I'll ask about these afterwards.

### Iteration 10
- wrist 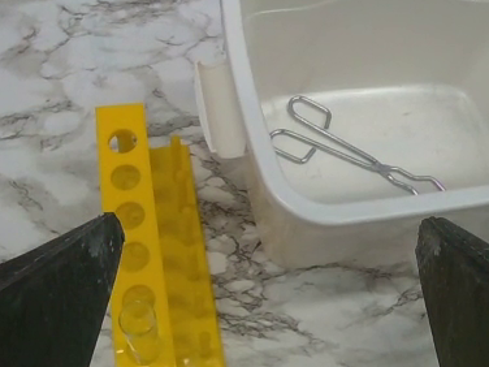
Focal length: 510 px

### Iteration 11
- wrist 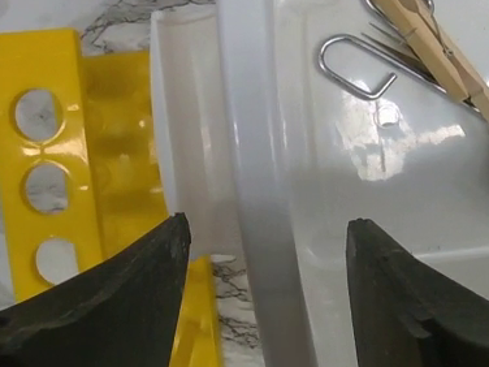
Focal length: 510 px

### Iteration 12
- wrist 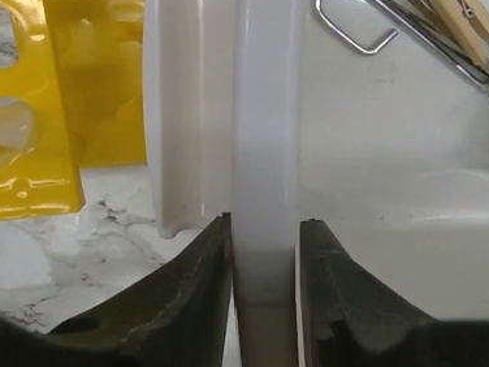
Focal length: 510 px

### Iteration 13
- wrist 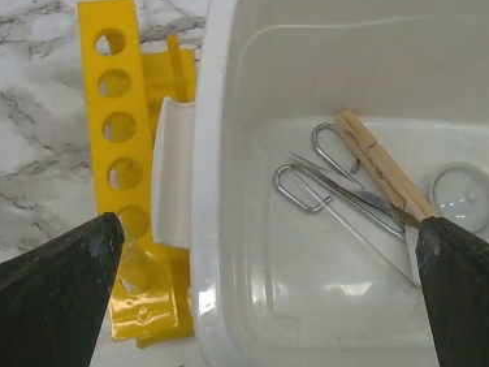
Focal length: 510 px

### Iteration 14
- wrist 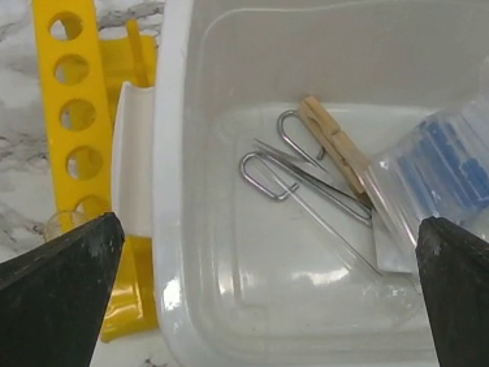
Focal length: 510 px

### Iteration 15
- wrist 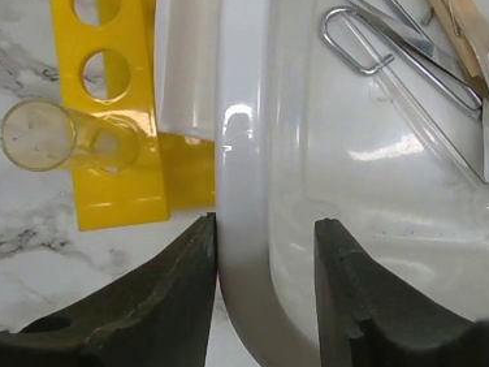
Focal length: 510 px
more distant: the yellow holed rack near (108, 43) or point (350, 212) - point (350, 212)
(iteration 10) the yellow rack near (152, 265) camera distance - 37.1 centimeters
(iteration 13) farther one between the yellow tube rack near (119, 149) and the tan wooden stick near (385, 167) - the tan wooden stick
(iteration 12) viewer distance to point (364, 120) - 29.2 centimeters
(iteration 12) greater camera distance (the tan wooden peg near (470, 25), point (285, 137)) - the tan wooden peg near (470, 25)
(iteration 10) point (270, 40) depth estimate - 46.4 centimeters
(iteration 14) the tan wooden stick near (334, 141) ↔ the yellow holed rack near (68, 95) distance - 20.1 centimeters
